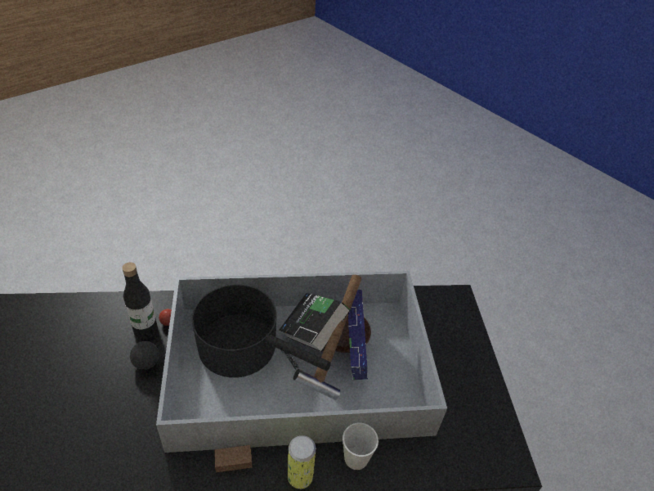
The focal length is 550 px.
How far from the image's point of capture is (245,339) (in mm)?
1406

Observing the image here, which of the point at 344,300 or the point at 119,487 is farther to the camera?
the point at 344,300

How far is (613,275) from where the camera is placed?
8.618ft

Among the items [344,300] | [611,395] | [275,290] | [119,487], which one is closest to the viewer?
[119,487]

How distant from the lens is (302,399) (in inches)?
51.09

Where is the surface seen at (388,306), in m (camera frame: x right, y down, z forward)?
(0.169, 0.167, 1.519)

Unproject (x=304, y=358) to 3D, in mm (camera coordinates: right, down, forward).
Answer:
(-50, 249, 1227)

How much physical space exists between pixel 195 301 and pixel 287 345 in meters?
0.330

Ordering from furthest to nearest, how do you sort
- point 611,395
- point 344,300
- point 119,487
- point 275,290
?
point 611,395 > point 275,290 > point 344,300 > point 119,487

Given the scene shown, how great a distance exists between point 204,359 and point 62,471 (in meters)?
0.366

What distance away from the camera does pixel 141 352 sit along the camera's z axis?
129.2cm

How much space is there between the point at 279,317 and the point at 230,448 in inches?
15.09

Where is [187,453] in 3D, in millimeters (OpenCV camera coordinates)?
(-300, 447, 1191)

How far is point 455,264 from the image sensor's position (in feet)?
8.570

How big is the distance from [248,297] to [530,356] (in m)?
1.368

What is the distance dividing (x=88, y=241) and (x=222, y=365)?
156.9cm

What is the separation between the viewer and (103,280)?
2.408 metres

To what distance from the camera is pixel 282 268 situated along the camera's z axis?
8.290 feet

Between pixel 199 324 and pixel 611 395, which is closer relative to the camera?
pixel 199 324

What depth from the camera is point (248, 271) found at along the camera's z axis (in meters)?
2.499

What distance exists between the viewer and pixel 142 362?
1.291 m

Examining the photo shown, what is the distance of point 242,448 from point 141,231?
169.6 cm

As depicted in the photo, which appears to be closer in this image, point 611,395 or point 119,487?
point 119,487
